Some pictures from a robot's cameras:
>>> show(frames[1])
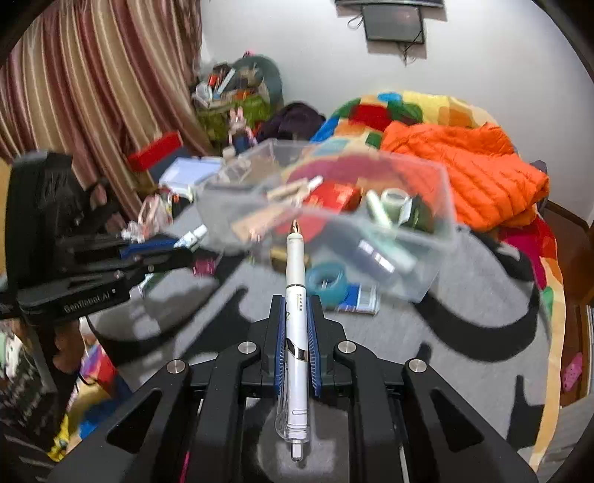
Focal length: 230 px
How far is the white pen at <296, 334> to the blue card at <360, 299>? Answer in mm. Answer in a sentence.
distance from the white pen at <296, 334> to the blue card at <360, 299> is roughly 103 millimeters

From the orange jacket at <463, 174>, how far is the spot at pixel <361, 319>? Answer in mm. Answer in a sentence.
The orange jacket at <463, 174> and the spot at pixel <361, 319> are 431 millimeters apart.

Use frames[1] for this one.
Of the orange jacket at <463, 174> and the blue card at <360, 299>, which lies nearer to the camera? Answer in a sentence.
When the orange jacket at <463, 174> and the blue card at <360, 299> are compared by distance to the camera, the closer is the blue card.

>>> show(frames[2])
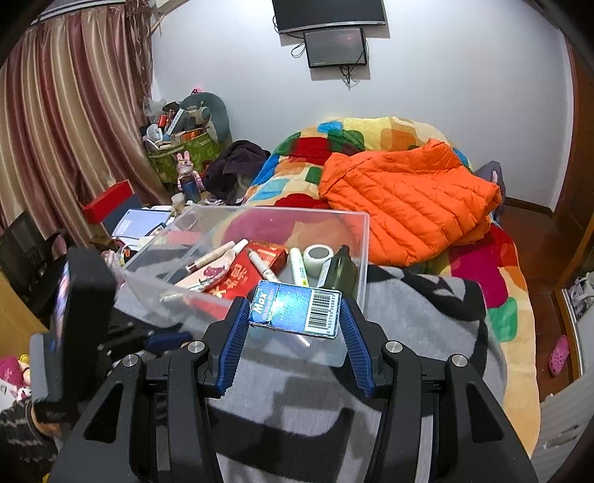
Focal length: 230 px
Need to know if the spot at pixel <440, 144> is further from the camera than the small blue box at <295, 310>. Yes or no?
Yes

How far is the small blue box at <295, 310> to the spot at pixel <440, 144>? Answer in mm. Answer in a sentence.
Between the small blue box at <295, 310> and the spot at pixel <440, 144>, the distance is 634 millimeters.

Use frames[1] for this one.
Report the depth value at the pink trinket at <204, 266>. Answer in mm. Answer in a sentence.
The camera is separated from the pink trinket at <204, 266> by 243 millimeters.

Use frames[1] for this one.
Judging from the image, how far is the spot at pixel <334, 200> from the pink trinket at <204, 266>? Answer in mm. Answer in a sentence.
distance from the spot at pixel <334, 200> to the pink trinket at <204, 266> is roughly 171 millimeters

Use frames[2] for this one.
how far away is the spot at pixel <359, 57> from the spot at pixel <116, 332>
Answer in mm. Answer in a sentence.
The distance from the spot at pixel <116, 332> to the spot at pixel <359, 57> is 1689 millimeters.

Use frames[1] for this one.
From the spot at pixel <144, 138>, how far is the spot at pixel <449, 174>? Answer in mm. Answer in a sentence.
The spot at pixel <144, 138> and the spot at pixel <449, 174> sit about 1893 millimeters from each other.

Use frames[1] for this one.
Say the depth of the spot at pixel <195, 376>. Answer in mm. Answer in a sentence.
The z-distance from the camera to the spot at pixel <195, 376> is 66 millimeters.

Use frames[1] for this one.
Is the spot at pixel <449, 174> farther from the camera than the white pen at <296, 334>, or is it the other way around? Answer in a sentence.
Of the pair the spot at pixel <449, 174> and the white pen at <296, 334>, the one farther out is the spot at pixel <449, 174>.

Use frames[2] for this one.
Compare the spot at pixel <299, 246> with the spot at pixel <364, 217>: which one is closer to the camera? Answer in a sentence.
Of the spot at pixel <299, 246> and the spot at pixel <364, 217>, the camera is closer to the spot at pixel <364, 217>.

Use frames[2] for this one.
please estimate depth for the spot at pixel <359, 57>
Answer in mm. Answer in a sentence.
In camera coordinates, the spot at pixel <359, 57> has a depth of 1053 millimeters.

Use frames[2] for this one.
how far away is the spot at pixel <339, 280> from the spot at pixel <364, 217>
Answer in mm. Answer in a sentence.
Taking depth into account, the spot at pixel <364, 217> and the spot at pixel <339, 280> are 82 millimeters apart.

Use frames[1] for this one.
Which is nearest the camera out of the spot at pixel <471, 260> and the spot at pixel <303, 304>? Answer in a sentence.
Between the spot at pixel <471, 260> and the spot at pixel <303, 304>, the lens is nearest to the spot at pixel <303, 304>.

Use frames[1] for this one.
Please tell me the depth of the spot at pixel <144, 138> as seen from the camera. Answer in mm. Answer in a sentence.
From where the picture was taken, the spot at pixel <144, 138> is about 1361 millimeters away.

